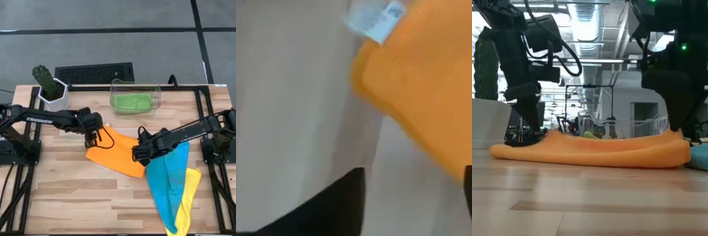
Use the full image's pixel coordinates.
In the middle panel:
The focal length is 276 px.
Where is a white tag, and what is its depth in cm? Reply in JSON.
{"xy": [378, 18], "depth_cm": 16.7}
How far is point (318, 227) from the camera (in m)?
0.060
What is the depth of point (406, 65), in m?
0.151
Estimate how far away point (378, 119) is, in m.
0.167
